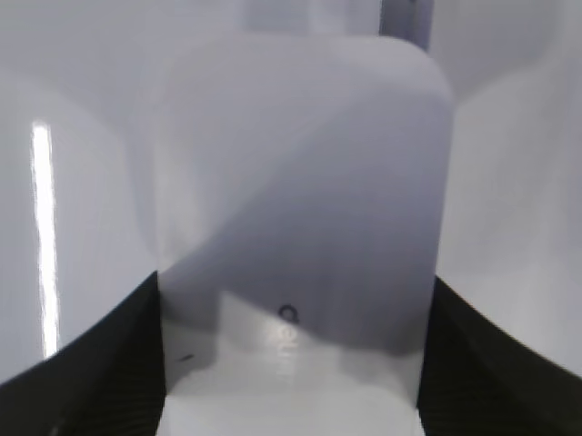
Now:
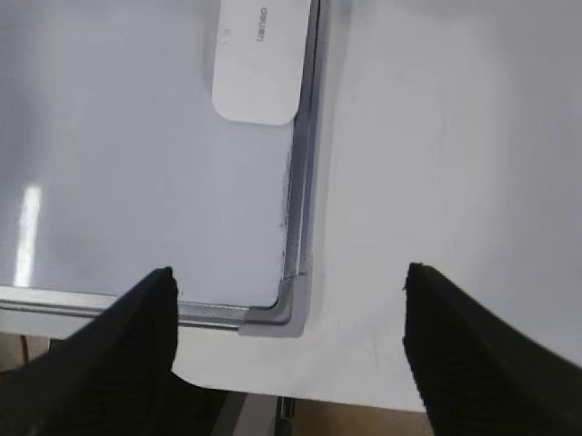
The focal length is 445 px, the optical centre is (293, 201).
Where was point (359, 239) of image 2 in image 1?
out of view
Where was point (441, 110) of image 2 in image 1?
out of view
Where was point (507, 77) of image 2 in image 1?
out of view
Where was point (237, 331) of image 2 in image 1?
out of view
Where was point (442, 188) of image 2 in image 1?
out of view
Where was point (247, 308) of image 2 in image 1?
out of view
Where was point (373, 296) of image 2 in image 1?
out of view
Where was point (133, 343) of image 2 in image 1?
on the gripper
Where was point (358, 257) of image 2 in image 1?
out of view
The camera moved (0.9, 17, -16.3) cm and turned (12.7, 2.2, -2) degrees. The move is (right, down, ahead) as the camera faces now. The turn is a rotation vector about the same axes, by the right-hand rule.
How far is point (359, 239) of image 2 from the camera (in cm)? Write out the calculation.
Same point in image 1: out of view, so can't triangulate
Depth ≈ 34.5 cm
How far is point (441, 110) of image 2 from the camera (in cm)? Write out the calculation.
Same point in image 1: out of view, so can't triangulate
Depth ≈ 34.2 cm
